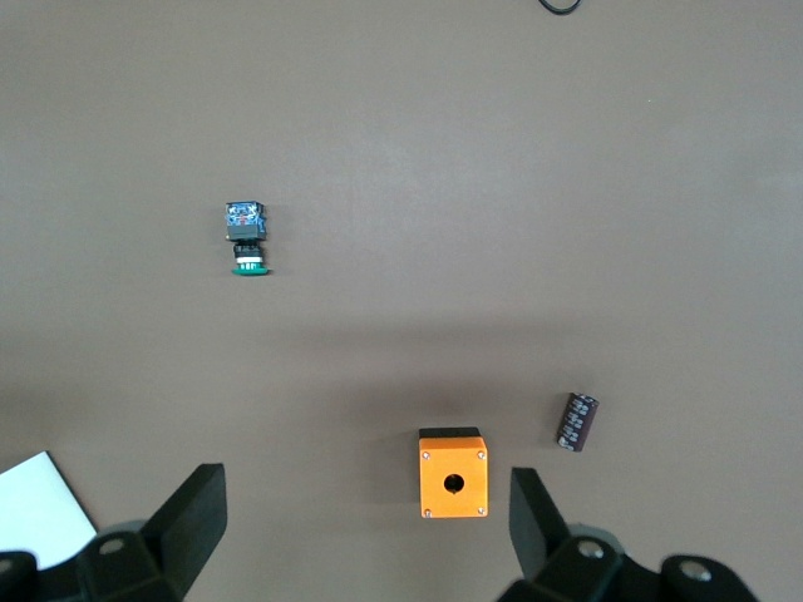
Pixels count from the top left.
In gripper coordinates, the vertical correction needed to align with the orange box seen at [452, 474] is 16.7cm down.
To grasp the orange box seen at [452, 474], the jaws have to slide right.
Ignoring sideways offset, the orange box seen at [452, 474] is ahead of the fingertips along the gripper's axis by 34.3cm.
